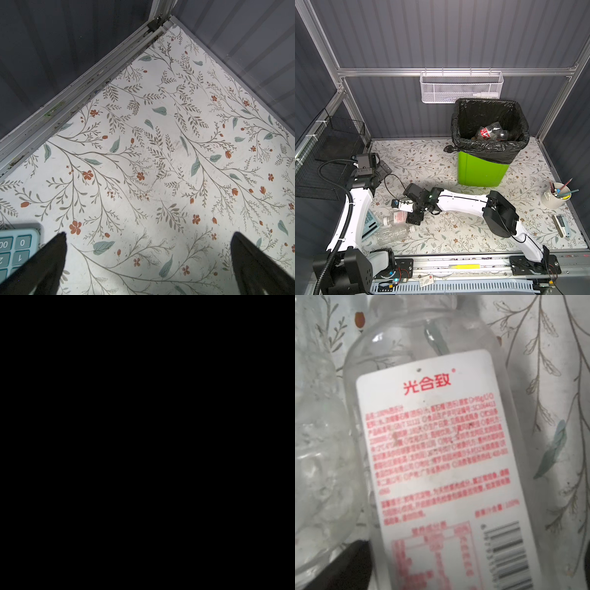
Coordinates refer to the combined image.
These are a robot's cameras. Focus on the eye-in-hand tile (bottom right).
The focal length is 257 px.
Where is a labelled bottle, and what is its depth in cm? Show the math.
Location: (444, 463)
Opposite edges: (361, 455), (519, 428)
Span in pixels = √((519 - 361)² + (455 - 428)²) = 160 px
Physical span ≈ 5.9 cm
Depth = focal length · physical span / span in pixels = 257 · 5.9 / 160 = 9.5 cm
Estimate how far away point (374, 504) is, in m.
0.091
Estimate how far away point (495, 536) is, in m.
0.090
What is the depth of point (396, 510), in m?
0.089
